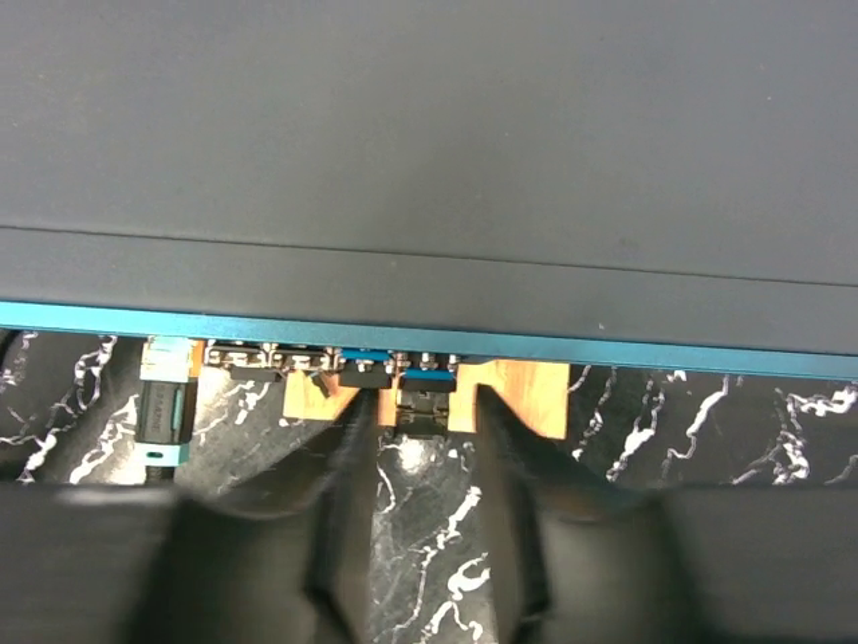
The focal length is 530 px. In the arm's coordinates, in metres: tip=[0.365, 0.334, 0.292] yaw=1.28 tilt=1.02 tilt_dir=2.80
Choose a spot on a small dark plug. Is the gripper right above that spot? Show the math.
Small dark plug: at (426, 417)
Spot straight below the gripper: (428, 396)
Gap right in the image ≈ 0.000 m
Gap up in the image ≈ -0.006 m
Image right, in the arm's axes = (cos(yaw), sin(yaw)) = (cos(1.28), sin(1.28)) = (0.287, 0.958)
Image up, in the arm's axes = (-sin(yaw), cos(yaw)) = (-0.958, 0.287)
Move = gap right × image right + gap up × image up = 0.000 × (0.287, 0.958) + (-0.006) × (-0.958, 0.287) = (0.006, -0.002) m
New position = tip + move = (0.365, 0.334) + (0.006, -0.002) = (0.371, 0.332) m
Distance to move = √(0.006² + (-0.002)²) = 0.006 m
Lined up (within 0.02 m)? 0.006 < 0.02, so yes
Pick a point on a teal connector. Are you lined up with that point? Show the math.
Teal connector: at (165, 404)
Spot straight below the gripper: (428, 396)
Gap right in the image ≈ -0.066 m
Gap up in the image ≈ -0.003 m
Image right, in the arm's axes = (cos(yaw), sin(yaw)) = (cos(1.28), sin(1.28)) = (0.287, 0.958)
Image up, in the arm's axes = (-sin(yaw), cos(yaw)) = (-0.958, 0.287)
Move = gap right × image right + gap up × image up = -0.066 × (0.287, 0.958) + (-0.003) × (-0.958, 0.287) = (-0.016, -0.064) m
New position = tip + move = (0.365, 0.334) + (-0.016, -0.064) = (0.349, 0.270) m
Distance to move = √((-0.016)² + (-0.064)²) = 0.066 m
Lined up (within 0.02 m)? 0.066 ≥ 0.02, so no
